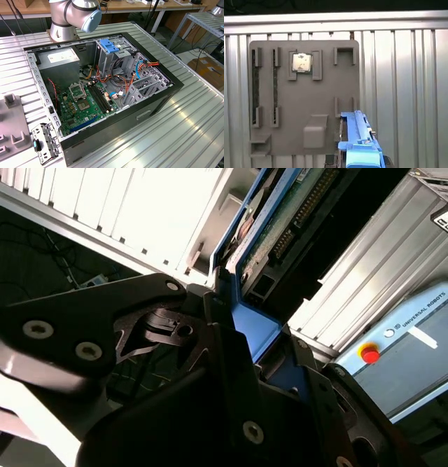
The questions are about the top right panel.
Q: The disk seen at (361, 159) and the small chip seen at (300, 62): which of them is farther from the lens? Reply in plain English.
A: Out of the disk seen at (361, 159) and the small chip seen at (300, 62), the one further from the camera is the small chip.
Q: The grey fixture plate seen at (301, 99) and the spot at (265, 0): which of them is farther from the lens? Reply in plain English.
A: Out of the grey fixture plate seen at (301, 99) and the spot at (265, 0), the one further from the camera is the spot at (265, 0).
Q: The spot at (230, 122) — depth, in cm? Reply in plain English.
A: Relative to the camera, the spot at (230, 122) sits at a depth of 47.6cm.
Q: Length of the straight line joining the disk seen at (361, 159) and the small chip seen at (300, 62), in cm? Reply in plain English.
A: The straight-line distance between the disk seen at (361, 159) and the small chip seen at (300, 62) is 34.2cm.
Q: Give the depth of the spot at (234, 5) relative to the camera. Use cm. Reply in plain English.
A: The distance between the lens and the spot at (234, 5) is 129.2cm.
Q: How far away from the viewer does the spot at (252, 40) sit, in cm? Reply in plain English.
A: The estimated depth of the spot at (252, 40) from the camera is 46.5cm.
